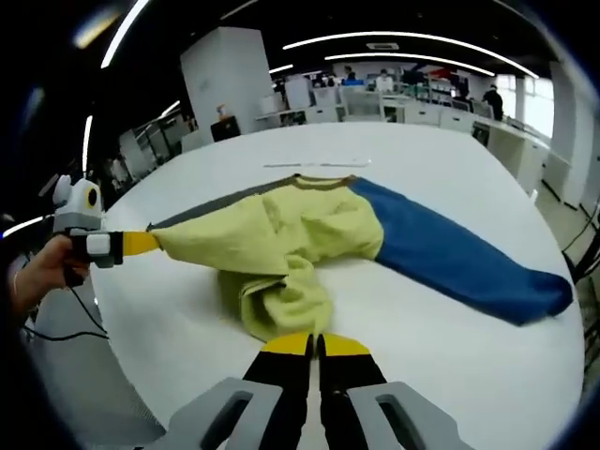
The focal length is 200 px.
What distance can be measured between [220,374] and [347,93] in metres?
2.427

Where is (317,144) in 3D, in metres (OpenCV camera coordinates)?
(0.022, -0.304, 0.582)

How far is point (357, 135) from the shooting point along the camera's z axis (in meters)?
0.619

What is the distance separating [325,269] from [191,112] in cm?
403.0

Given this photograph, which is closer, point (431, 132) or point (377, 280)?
point (377, 280)

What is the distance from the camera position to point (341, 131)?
2.237 feet

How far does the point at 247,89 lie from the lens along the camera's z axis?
91.49 inches

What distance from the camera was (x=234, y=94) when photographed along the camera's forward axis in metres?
2.187

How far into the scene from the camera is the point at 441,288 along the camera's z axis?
7.00 inches

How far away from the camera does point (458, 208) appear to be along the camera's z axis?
0.252 m

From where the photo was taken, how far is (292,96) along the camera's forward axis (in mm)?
1986

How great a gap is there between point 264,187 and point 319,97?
216.4 cm

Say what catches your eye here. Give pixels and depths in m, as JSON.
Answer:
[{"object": "white table", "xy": [450, 347], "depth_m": 0.134}, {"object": "garment", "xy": [309, 234], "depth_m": 0.233}]

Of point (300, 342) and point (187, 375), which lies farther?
point (187, 375)

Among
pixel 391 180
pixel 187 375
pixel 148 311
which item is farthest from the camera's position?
pixel 391 180

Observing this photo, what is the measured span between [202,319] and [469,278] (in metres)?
0.319

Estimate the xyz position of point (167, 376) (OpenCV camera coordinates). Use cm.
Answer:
(-17.2, 16.3, 15.0)

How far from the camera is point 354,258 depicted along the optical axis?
231mm
